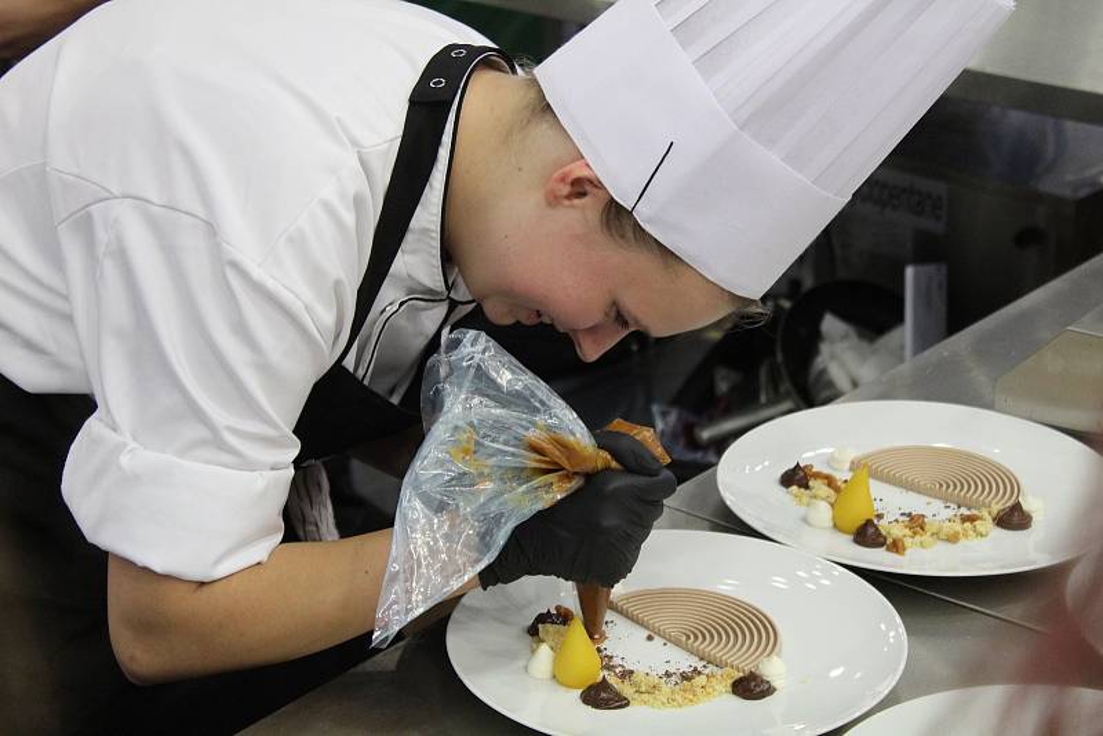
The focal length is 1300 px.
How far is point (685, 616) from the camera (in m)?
1.189
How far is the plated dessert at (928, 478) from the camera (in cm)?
143.8
